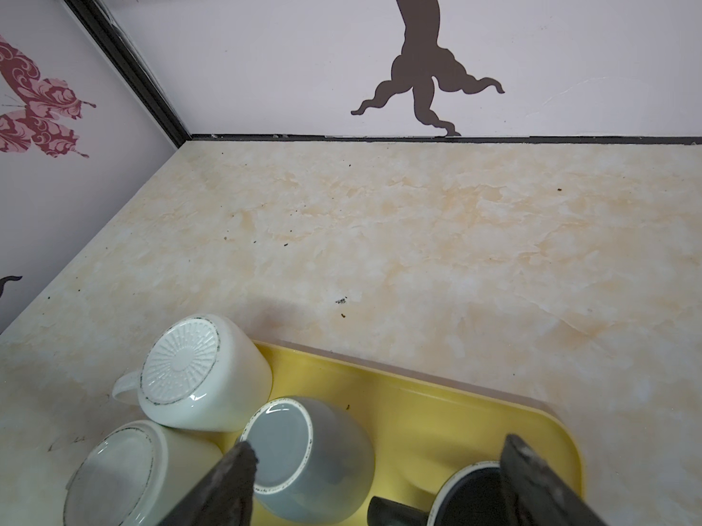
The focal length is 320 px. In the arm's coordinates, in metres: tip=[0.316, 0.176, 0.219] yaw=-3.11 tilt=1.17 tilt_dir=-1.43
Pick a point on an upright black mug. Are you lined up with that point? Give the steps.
Upright black mug: at (466, 520)
Where the gripper would land, going straight down: (424, 505)
Error right in the image ≈ 0.021 m
Error up in the image ≈ -0.006 m
Image right, in the arm's axes = (cos(yaw), sin(yaw)) = (cos(-3.11), sin(-3.11)) = (-1.000, -0.032)
Image up, in the arm's axes = (-sin(yaw), cos(yaw)) = (0.032, -1.000)
Move = error right × image right + error up × image up = 0.021 × (-1.000, -0.032) + (-0.006) × (0.032, -1.000) = (-0.021, 0.005) m
New position = tip + move = (0.316, 0.176) + (-0.021, 0.005) = (0.295, 0.181) m
Distance to move = √((-0.021)² + 0.005²) = 0.022 m
Lined up (within 0.02 m)? 0.022 ≥ 0.02, so no
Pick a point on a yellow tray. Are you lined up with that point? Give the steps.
Yellow tray: at (426, 397)
Where the gripper would land, going straight down: (424, 505)
Error right in the image ≈ -0.002 m
Error up in the image ≈ 0.088 m
Image right, in the arm's axes = (cos(yaw), sin(yaw)) = (cos(-3.11), sin(-3.11)) = (-1.000, -0.032)
Image up, in the arm's axes = (-sin(yaw), cos(yaw)) = (0.032, -1.000)
Move = error right × image right + error up × image up = -0.002 × (-1.000, -0.032) + 0.088 × (0.032, -1.000) = (0.005, -0.088) m
New position = tip + move = (0.316, 0.176) + (0.005, -0.088) = (0.321, 0.088) m
Distance to move = √(0.005² + (-0.088)²) = 0.088 m
Lined up (within 0.02 m)? 0.088 ≥ 0.02, so no
